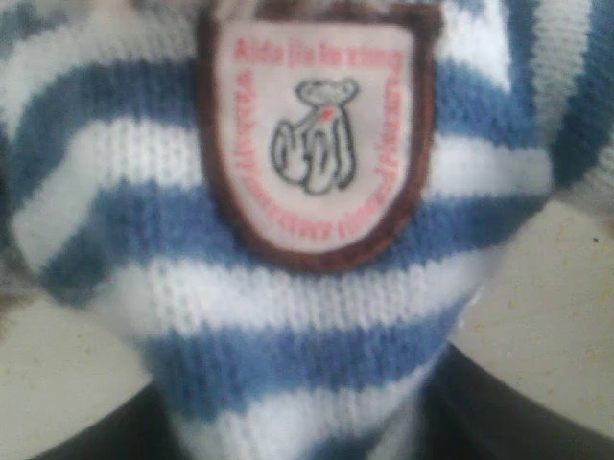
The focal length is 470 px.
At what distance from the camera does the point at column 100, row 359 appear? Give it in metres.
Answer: roughly 0.185 metres
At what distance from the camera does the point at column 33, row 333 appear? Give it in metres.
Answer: roughly 0.185 metres
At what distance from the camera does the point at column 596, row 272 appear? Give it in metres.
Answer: roughly 0.184 metres
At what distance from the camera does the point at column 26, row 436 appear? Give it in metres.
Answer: roughly 0.183 metres
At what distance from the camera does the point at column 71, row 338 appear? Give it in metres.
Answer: roughly 0.185 metres
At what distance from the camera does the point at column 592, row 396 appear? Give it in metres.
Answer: roughly 0.186 metres
